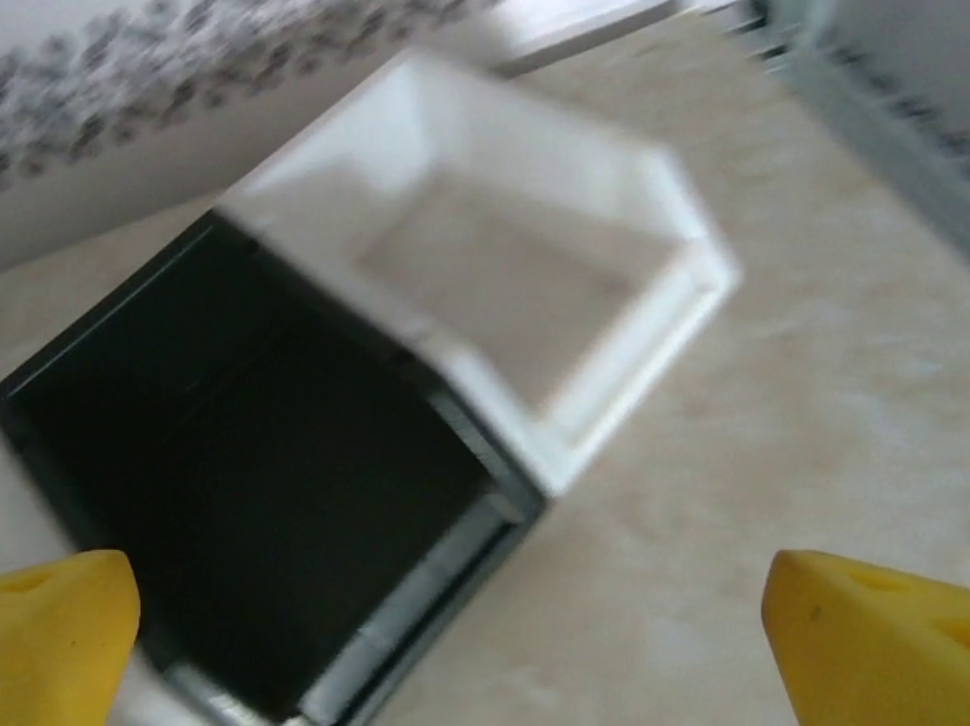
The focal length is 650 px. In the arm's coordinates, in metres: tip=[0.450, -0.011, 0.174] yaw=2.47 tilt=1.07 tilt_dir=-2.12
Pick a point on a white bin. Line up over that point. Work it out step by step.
White bin: pixel (529, 302)
Spot straight below the gripper: (552, 696)
Offset right in the picture ~ 0.006 m (measured in the arm's xy plane; from this camera angle, the point appears left of the landing spot)
Offset up in the picture ~ 0.168 m
Picture right, in the arm's axes = (cos(yaw), sin(yaw)) = (cos(2.47), sin(2.47)) = (-0.783, 0.622)
Picture up, in the arm's axes = (-sin(yaw), cos(yaw)) = (-0.622, -0.783)
Move = offset right * picture right + offset up * picture up = 0.006 * (-0.783, 0.622) + 0.168 * (-0.622, -0.783) = (-0.109, -0.128) m
New position = tip + move = (0.450, -0.011) + (-0.109, -0.128) = (0.341, -0.139) m
Distance to move = sqrt((-0.109)**2 + (-0.128)**2) = 0.168 m
Lined up before moving (within 0.02 m)? 0.168 >= 0.02, so no
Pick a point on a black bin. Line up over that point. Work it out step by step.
Black bin: pixel (252, 482)
Spot straight below the gripper: (552, 696)
Offset right in the picture ~ -0.127 m
Offset up in the picture ~ 0.088 m
Picture right, in the arm's axes = (cos(yaw), sin(yaw)) = (cos(2.47), sin(2.47)) = (-0.783, 0.622)
Picture up, in the arm's axes = (-sin(yaw), cos(yaw)) = (-0.622, -0.783)
Move = offset right * picture right + offset up * picture up = -0.127 * (-0.783, 0.622) + 0.088 * (-0.622, -0.783) = (0.045, -0.148) m
New position = tip + move = (0.450, -0.011) + (0.045, -0.148) = (0.495, -0.159) m
Distance to move = sqrt(0.045**2 + (-0.148)**2) = 0.155 m
Lined up before moving (within 0.02 m)? 0.155 >= 0.02, so no
